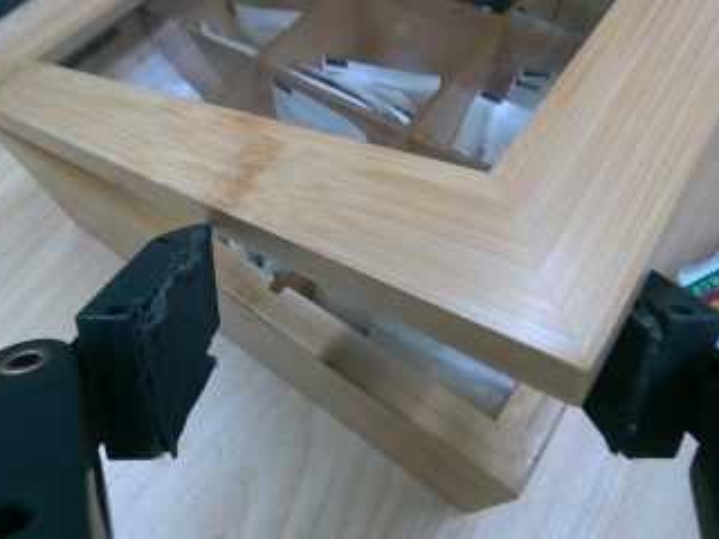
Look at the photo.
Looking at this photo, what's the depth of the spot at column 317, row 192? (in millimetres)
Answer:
96 millimetres
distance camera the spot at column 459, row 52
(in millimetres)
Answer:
208 millimetres
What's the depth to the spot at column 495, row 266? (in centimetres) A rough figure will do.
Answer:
8 centimetres
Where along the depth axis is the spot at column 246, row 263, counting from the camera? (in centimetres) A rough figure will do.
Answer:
14 centimetres
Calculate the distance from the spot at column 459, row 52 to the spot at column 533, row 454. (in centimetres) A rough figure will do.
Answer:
16 centimetres
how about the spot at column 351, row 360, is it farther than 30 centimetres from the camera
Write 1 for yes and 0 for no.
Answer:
0
